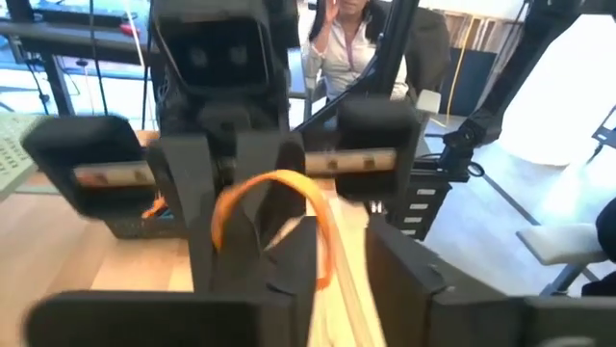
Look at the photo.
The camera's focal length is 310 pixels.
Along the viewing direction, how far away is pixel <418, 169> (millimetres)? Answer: about 739 mm
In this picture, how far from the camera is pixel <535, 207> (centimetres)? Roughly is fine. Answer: about 231 cm
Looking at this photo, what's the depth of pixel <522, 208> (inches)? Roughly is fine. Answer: about 90 in
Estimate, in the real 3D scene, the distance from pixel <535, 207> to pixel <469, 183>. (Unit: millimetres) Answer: about 484 mm
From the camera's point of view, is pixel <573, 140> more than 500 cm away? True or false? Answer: false
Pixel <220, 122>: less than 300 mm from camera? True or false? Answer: true
